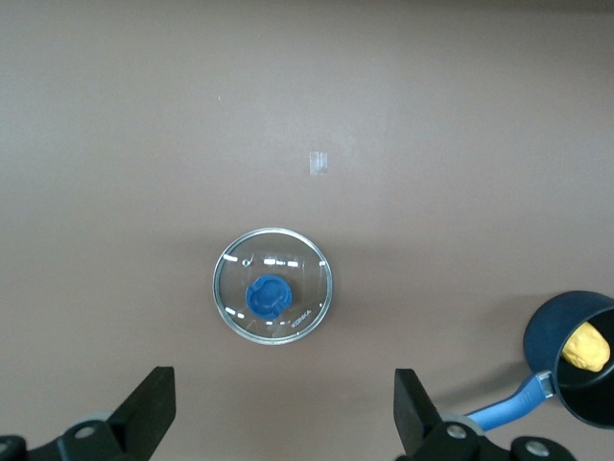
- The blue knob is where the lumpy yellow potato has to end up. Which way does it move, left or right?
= left
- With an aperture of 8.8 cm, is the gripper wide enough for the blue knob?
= yep
